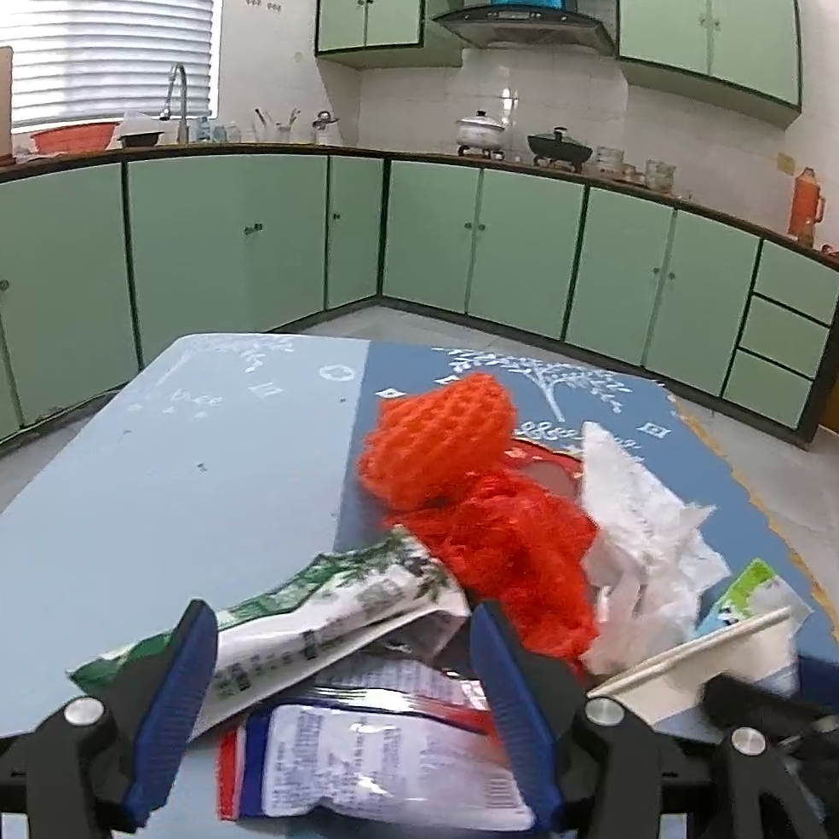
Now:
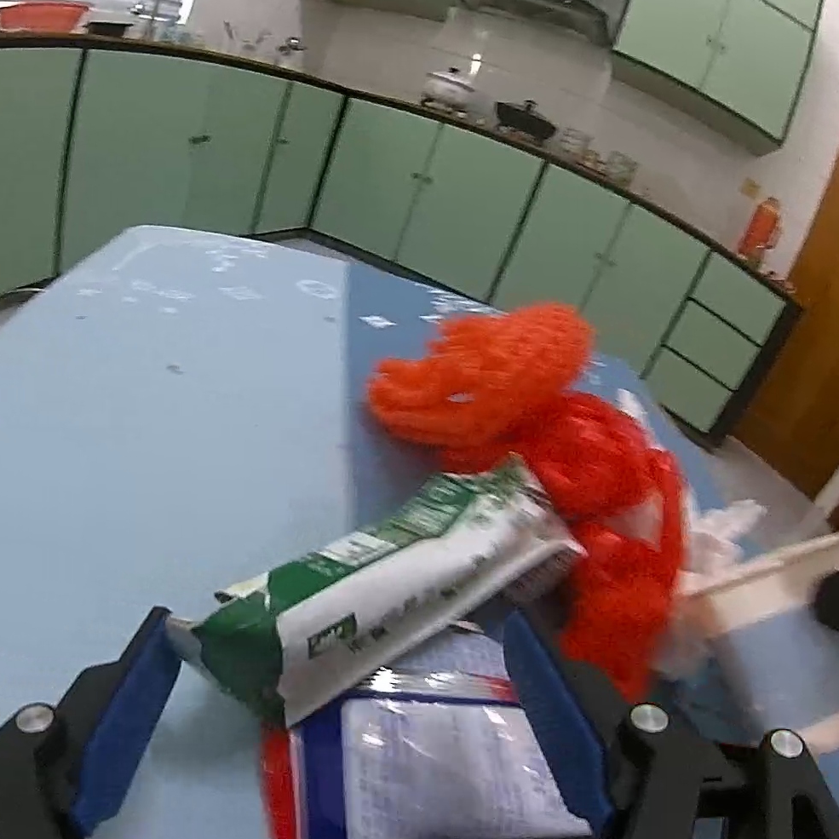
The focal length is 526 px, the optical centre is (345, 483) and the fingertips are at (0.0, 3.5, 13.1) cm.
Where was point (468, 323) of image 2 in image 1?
[400, 403]
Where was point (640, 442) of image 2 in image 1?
[538, 498]
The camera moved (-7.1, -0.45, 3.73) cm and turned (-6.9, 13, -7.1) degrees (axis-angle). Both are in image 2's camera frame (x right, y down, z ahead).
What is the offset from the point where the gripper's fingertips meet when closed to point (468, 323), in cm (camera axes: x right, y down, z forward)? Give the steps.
Same point in image 1: (400, 403)
Lens distortion: small
Corrected for the turn = (400, 403) rotated by (6.9, -13, 7.1) degrees = (294, 337)
Disparity in x = 294 - 468 = -174 px
Pixels from centre = 294 - 345 = -51 px
Depth = (focal length × move right - pixels from centre × move ahead) / disparity = (526 × (-7.1) - (-51) × 3.73) / (-174) = (-3734.6 - (-190.23)) / (-174) = -3544.37 / (-174) = 20.4 cm
Right of the camera ≈ 5.0 cm
Down from the camera ≈ -6.5 cm
From the fingertips = (right, down, depth) - fingertips = (5.0, -6.5, 20.4) - (0.0, 3.5, 13.1) = (5.0, -10.0, 7.3) cm
If I closed now, would that point be between the fingertips? no
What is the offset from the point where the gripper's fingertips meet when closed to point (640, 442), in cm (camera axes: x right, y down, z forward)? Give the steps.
Same point in image 1: (538, 498)
Lens distortion: too large to triangulate
Depth by eye ≈ 17.8 cm
Right of the camera ≈ 11.3 cm
Down from the camera ≈ -1.6 cm
From the fingertips = (right, down, depth) - fingertips = (11.3, -1.6, 17.8) - (0.0, 3.5, 13.1) = (11.3, -5.1, 4.7) cm
If I closed now, would that point be between the fingertips? no
